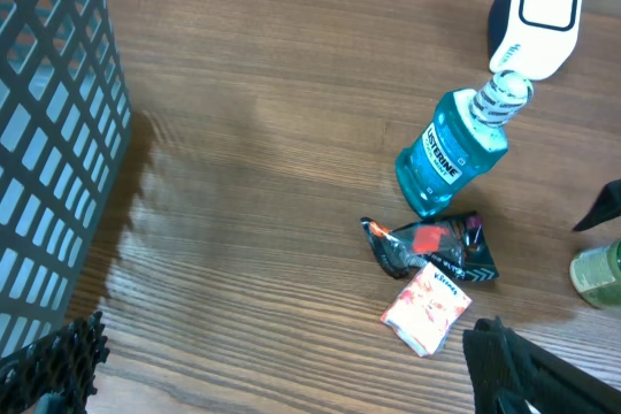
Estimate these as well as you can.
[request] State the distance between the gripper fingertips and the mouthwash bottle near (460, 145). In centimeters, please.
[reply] 28.1
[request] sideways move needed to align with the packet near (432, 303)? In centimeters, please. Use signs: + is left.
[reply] -13.9
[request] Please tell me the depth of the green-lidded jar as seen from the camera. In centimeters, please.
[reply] 34.9
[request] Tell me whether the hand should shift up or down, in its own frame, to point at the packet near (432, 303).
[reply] down
